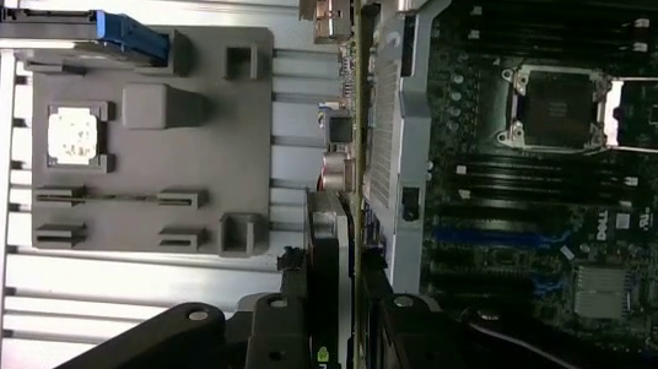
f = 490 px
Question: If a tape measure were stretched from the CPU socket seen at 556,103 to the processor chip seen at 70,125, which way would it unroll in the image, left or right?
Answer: left

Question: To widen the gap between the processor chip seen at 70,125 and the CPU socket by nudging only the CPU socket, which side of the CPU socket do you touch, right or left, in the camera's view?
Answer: left

